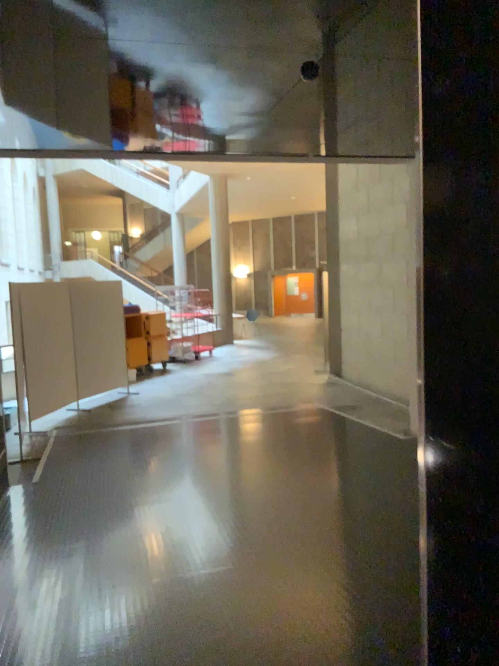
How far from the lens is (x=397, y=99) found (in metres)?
1.13

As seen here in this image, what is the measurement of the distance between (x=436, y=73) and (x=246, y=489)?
3.51 m

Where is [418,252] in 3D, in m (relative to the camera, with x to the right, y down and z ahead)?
(0.33, -0.16, 1.11)

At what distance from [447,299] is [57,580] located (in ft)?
8.92

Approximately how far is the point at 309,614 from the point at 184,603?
23.4 inches

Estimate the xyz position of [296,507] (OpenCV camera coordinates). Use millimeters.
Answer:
(312, 1202, 3809)

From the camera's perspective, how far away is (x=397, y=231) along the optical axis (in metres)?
1.19

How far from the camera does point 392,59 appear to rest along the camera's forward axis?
1.14m

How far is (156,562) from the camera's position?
10.1 feet

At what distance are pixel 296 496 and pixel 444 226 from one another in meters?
3.26

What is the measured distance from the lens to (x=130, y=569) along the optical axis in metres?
3.00

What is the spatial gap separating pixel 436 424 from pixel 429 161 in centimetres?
50

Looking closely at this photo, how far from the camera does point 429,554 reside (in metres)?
1.13

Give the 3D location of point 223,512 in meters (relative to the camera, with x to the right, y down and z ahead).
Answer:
(-0.18, 1.22, 3.76)

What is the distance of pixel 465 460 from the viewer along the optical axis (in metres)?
1.01

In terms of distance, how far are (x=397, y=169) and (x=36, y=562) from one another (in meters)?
2.98

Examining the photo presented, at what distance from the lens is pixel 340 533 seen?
335 cm

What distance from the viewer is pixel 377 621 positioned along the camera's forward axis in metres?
2.40
